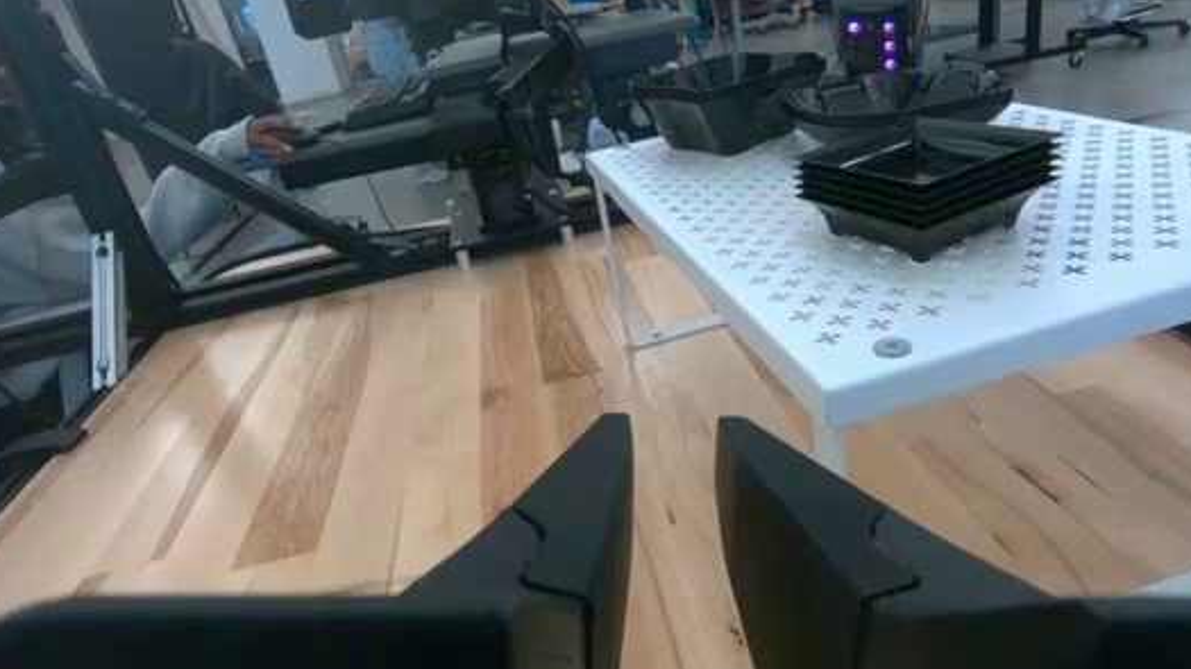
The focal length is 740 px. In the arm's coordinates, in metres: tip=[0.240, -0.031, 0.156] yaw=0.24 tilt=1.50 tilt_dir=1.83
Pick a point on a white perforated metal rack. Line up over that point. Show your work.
White perforated metal rack: at (1176, 232)
Where the gripper would land: below the image
Offset right in the image: about 0.164 m
Offset up in the image: about 0.128 m
Image right, in the arm's axes = (cos(yaw), sin(yaw)) = (cos(0.24), sin(0.24)) = (0.971, 0.238)
Image up, in the arm's axes = (-sin(yaw), cos(yaw)) = (-0.238, 0.971)
Move = offset right * image right + offset up * image up = 0.164 * (0.971, 0.238) + 0.128 * (-0.238, 0.971) = (0.129, 0.163) m
Target = tip + move = (0.240, -0.031) + (0.129, 0.163) = (0.369, 0.132) m
Length of the move = sqrt(0.129^2 + 0.163^2) = 0.208 m
Lined up before the move (within 0.02 m)? 0.208 >= 0.02, so no
